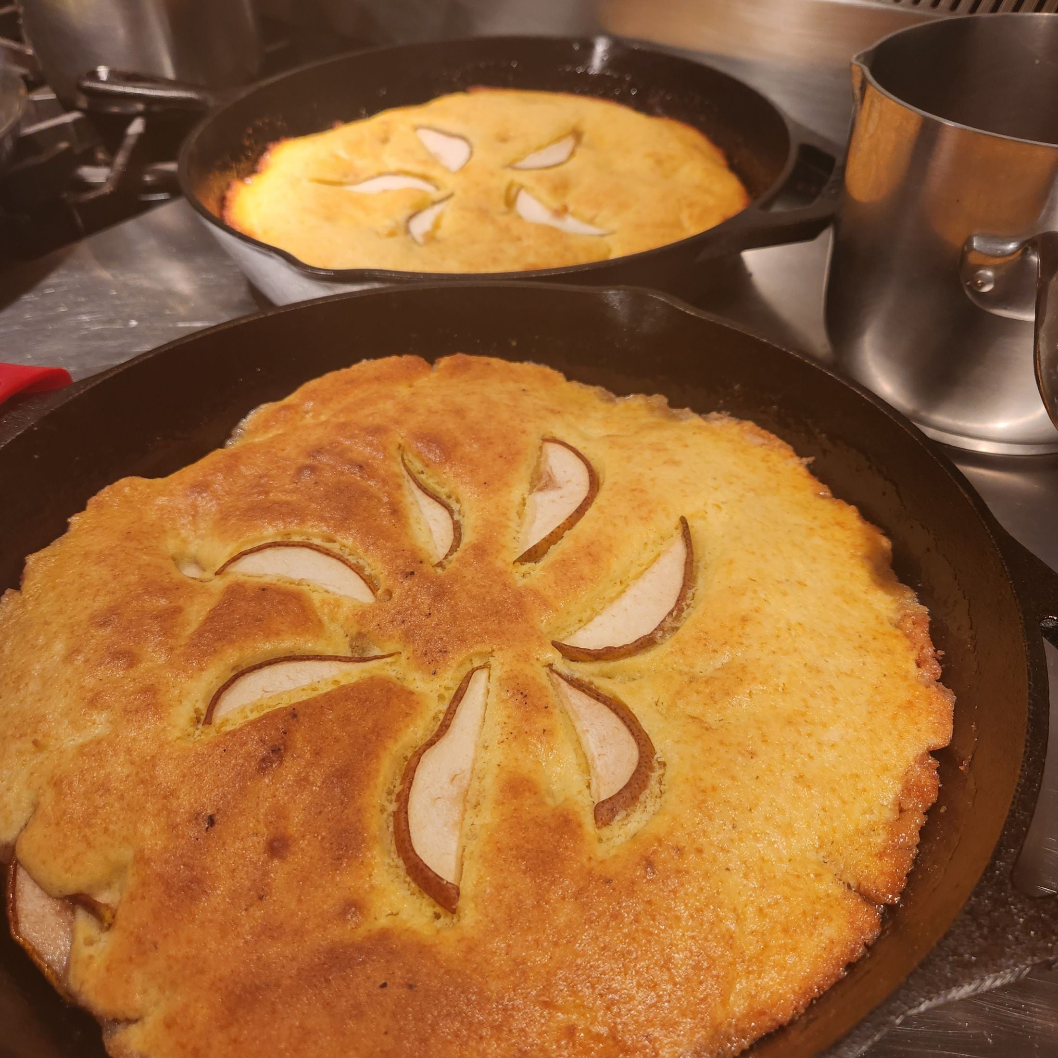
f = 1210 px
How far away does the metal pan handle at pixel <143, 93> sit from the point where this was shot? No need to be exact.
0.60 m
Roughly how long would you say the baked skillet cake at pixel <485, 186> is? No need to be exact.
0.25 m
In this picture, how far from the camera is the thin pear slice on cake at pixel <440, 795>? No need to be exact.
0.37 m
